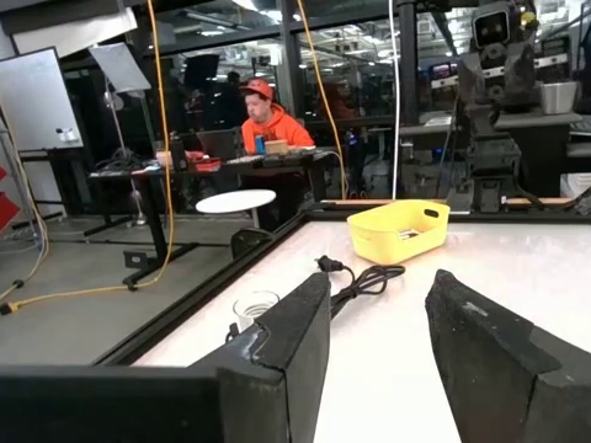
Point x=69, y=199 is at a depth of 4.58 metres.
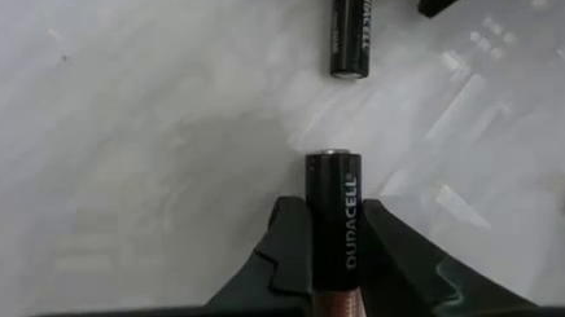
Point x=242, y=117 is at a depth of 0.10 metres.
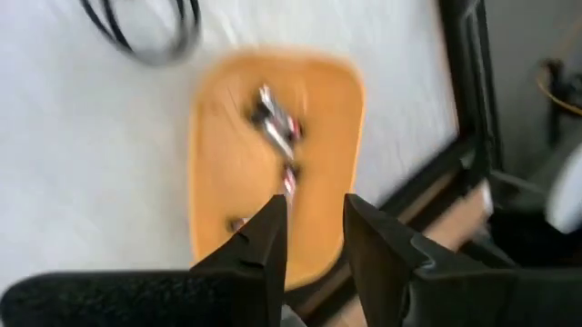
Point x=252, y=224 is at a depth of 0.08 metres.
